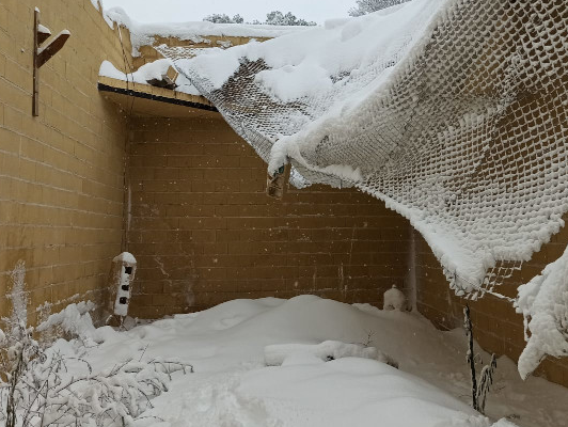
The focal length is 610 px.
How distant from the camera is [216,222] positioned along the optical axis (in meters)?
5.41

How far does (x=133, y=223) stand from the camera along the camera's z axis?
5374 millimetres

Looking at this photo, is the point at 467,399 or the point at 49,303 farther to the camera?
the point at 49,303

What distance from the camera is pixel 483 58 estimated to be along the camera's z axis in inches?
69.2

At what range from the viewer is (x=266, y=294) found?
212 inches

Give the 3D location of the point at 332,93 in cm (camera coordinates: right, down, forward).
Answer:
(25, -61, 307)

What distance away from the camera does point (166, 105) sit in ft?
15.8

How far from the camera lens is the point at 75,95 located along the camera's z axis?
12.9ft

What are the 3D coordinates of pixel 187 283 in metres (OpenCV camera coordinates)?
(-0.82, 0.59, 5.36)

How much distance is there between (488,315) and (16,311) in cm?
274

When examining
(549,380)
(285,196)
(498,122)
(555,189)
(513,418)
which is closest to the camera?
(555,189)

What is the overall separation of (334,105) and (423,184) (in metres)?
0.89

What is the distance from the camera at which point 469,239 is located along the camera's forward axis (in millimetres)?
1728

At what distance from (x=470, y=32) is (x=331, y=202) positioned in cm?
373

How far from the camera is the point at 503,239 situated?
1.58 meters

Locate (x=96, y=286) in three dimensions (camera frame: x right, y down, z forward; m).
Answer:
(-1.36, 0.53, 4.62)

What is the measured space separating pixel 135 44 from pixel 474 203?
455cm

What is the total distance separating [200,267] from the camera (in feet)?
17.6

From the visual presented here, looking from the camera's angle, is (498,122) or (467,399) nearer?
(498,122)

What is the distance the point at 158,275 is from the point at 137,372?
2.46 metres

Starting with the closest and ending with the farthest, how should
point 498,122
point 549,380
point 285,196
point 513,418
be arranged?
point 498,122, point 513,418, point 549,380, point 285,196

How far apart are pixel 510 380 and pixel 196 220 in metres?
3.03
